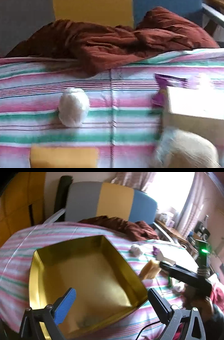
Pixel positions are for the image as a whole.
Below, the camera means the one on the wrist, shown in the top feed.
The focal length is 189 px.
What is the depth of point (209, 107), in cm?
19.6
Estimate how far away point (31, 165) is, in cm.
14.7
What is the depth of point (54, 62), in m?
0.407
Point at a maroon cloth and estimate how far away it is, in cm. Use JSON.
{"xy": [115, 40], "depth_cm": 35.5}
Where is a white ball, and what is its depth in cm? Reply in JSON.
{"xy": [74, 105], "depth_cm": 24.9}
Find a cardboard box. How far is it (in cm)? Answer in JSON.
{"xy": [201, 113], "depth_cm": 19.1}
